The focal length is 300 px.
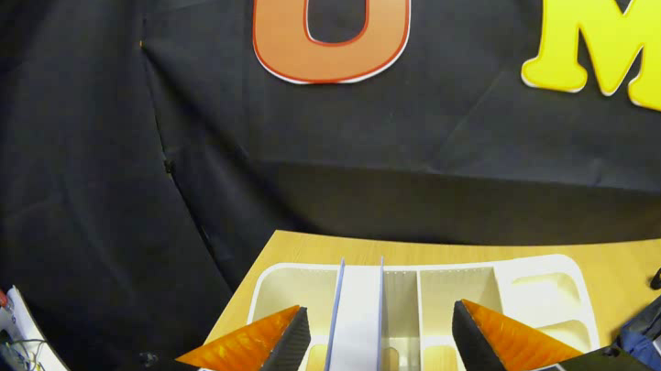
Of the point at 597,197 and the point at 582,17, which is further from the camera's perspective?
the point at 597,197

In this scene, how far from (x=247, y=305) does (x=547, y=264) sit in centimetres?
42.0

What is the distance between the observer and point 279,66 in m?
0.433

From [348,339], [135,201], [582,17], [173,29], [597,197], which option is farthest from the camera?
[135,201]

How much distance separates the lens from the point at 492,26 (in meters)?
0.311

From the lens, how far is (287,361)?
104 millimetres

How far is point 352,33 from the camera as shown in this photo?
1.254 feet

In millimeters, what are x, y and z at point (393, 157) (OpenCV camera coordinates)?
(101, -52, 458)

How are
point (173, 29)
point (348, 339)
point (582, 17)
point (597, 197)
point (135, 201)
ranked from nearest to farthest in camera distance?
point (348, 339) → point (582, 17) → point (597, 197) → point (173, 29) → point (135, 201)

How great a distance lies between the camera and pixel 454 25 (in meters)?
0.331

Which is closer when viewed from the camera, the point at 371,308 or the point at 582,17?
the point at 371,308

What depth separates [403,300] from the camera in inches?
11.12

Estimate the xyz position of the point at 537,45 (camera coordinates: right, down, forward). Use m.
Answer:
(0.292, -0.239, 0.297)

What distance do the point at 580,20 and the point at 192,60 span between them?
2.164ft

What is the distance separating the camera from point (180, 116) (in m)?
0.535

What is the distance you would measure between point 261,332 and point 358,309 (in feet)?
0.259

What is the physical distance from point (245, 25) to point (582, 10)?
54.3 centimetres

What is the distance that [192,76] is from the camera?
1.547 ft

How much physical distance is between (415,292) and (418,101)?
1.006 feet

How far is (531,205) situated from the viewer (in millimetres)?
418

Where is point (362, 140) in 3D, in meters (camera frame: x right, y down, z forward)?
(0.051, -0.082, 0.461)

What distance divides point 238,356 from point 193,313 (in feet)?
2.527

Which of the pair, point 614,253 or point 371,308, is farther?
point 614,253
